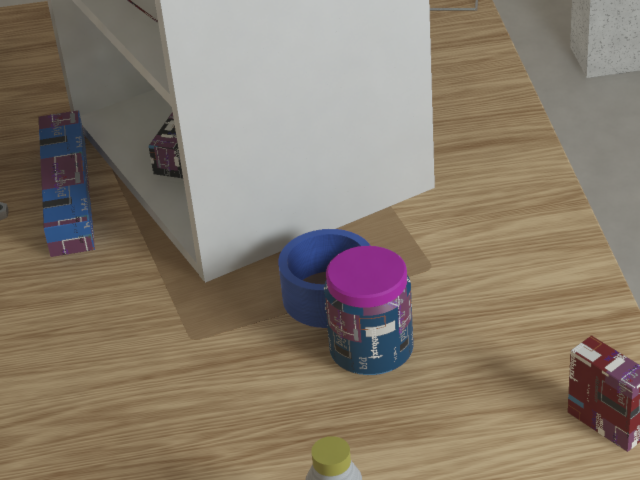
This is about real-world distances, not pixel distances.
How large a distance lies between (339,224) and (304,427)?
287 millimetres

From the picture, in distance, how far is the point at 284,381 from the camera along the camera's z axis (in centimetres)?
137.3

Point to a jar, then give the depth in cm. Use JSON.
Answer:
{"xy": [368, 310], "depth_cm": 131.8}

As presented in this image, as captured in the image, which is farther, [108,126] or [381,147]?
[108,126]

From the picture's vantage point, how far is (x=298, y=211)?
1.505 meters

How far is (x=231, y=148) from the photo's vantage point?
141.7 centimetres

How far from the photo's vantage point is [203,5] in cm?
131.5

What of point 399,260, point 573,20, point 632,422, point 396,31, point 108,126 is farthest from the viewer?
point 573,20

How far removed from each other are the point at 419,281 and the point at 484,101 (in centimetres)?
32.5

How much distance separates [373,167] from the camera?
1526 millimetres

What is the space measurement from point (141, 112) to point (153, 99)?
28 millimetres

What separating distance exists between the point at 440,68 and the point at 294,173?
1.205 feet

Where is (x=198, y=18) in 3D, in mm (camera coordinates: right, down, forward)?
(-108, -197, 1320)

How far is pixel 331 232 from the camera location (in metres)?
1.463

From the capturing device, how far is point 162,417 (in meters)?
1.348

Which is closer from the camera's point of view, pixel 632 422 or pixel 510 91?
pixel 632 422

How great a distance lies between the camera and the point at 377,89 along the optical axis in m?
1.472

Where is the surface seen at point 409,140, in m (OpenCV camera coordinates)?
(0.092, -0.103, 1.531)
